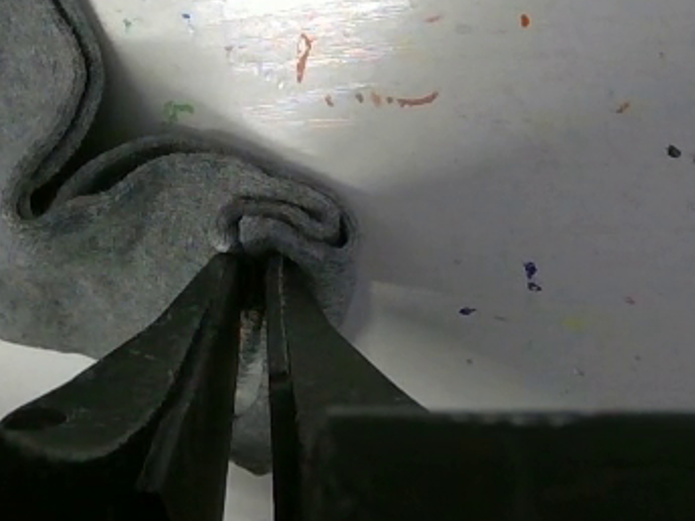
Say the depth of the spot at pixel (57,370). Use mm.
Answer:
231
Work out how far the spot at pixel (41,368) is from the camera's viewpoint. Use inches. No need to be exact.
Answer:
9
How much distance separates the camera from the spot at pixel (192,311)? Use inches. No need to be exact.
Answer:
4
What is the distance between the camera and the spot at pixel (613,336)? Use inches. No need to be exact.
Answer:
5
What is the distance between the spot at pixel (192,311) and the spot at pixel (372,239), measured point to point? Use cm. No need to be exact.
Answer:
4
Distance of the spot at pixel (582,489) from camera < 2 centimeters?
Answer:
no
